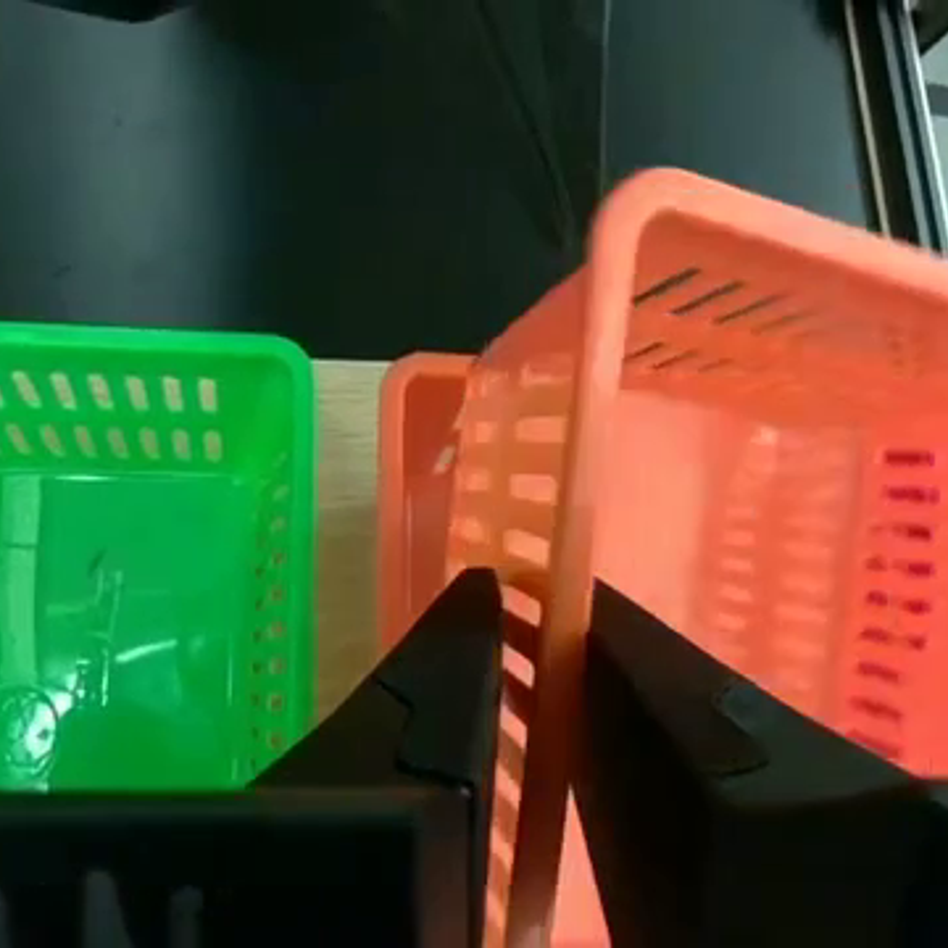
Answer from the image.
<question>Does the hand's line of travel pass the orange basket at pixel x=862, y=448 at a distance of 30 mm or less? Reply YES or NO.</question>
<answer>NO</answer>
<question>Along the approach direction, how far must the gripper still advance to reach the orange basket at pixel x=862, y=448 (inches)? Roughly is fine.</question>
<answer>3</answer>
